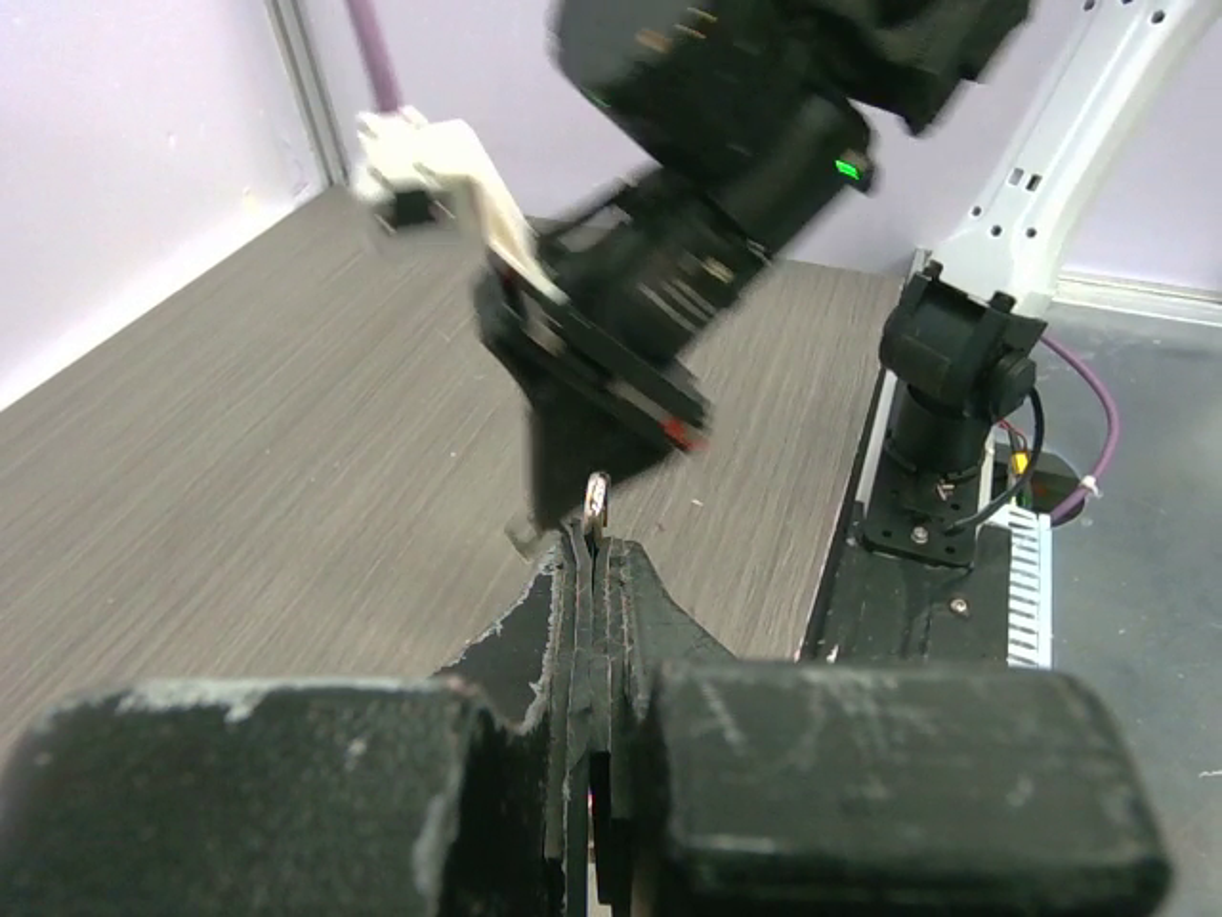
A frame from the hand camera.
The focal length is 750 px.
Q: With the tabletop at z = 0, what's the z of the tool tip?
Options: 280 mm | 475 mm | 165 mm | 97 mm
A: 280 mm
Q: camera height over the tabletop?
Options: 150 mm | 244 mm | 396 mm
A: 396 mm
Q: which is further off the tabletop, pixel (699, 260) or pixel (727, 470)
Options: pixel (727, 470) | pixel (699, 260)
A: pixel (699, 260)
